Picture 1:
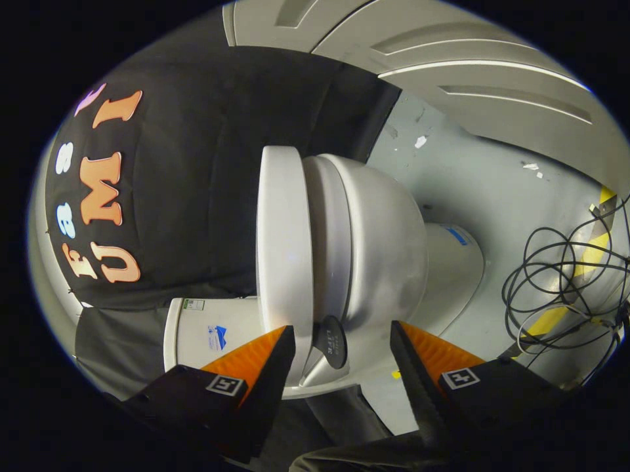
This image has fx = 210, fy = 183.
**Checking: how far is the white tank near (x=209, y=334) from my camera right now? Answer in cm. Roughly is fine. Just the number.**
48

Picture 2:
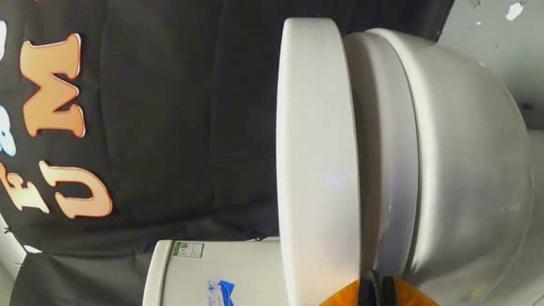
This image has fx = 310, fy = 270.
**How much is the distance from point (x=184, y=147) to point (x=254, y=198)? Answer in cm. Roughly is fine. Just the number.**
41

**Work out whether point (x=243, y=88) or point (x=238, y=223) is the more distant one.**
point (x=238, y=223)

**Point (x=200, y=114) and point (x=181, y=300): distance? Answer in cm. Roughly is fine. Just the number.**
70

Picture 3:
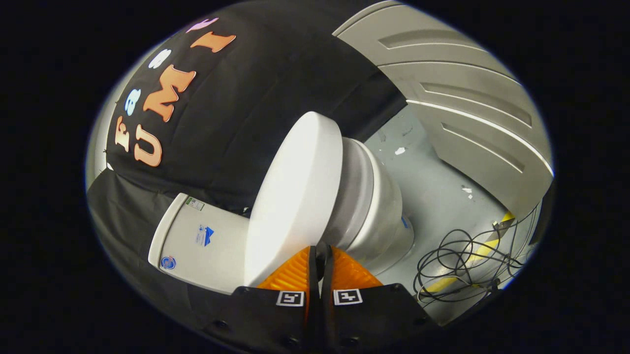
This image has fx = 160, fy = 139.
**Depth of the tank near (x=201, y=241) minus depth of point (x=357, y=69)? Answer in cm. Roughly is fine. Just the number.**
-31

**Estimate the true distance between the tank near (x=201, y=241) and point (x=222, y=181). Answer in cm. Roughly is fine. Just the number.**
77

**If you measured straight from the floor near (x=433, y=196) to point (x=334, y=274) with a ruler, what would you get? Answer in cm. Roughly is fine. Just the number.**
48

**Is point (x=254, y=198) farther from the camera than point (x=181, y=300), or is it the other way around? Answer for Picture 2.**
point (x=254, y=198)

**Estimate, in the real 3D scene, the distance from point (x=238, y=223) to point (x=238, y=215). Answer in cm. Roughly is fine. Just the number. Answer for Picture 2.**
5

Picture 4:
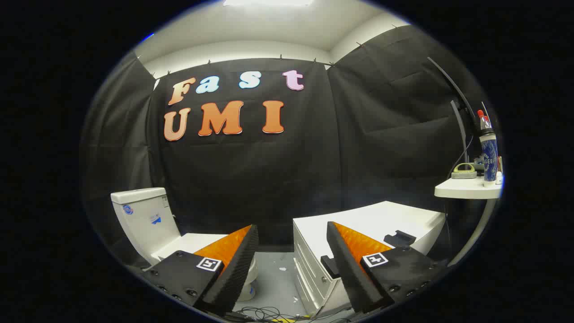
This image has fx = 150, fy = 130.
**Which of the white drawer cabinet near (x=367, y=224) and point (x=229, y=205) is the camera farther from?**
point (x=229, y=205)

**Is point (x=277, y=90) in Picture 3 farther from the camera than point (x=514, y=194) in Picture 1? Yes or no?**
yes

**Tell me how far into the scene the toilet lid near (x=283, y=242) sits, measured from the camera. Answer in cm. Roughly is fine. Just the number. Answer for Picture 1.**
14

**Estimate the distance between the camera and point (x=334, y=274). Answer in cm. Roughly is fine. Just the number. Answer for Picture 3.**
9

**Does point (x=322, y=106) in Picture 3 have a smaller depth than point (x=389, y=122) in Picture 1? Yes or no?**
no

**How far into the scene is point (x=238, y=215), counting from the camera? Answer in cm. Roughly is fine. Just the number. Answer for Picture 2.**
140

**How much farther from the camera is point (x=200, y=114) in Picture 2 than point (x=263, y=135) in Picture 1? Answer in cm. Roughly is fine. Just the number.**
25

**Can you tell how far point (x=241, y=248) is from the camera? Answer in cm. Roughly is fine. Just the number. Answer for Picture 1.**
116

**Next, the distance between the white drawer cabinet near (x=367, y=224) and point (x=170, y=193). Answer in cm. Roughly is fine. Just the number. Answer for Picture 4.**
161

